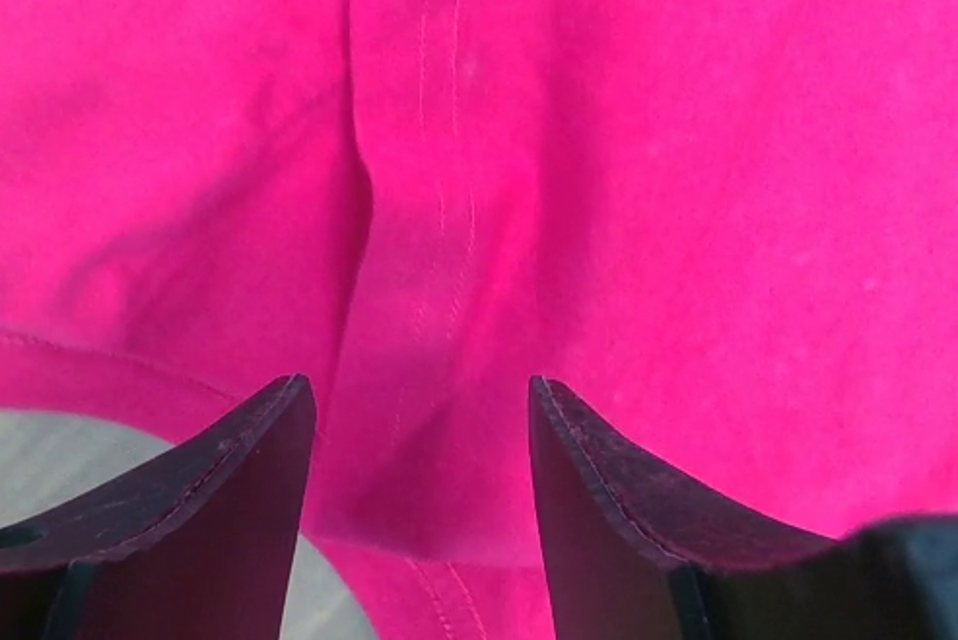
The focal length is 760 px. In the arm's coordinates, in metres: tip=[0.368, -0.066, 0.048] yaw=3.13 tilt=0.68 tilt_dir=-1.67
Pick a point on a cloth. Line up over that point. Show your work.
Cloth: pixel (673, 123)
Spot straight below the gripper: (415, 360)
Error right in the picture ≈ 0.053 m
Error up in the picture ≈ 0.052 m
Picture right, in the arm's axes = (cos(yaw), sin(yaw)) = (cos(3.13), sin(3.13)) = (-1.000, 0.012)
Picture up, in the arm's axes = (-sin(yaw), cos(yaw)) = (-0.012, -1.000)
Move = error right · picture right + error up · picture up = 0.053 · (-1.000, 0.012) + 0.052 · (-0.012, -1.000) = (-0.054, -0.051) m
New position = tip + move = (0.368, -0.066) + (-0.054, -0.051) = (0.314, -0.117) m
Length of the move = √((-0.054)² + (-0.051)²) = 0.074 m
Already lined up (within 0.02 m)? 0.074 ≥ 0.02, so no
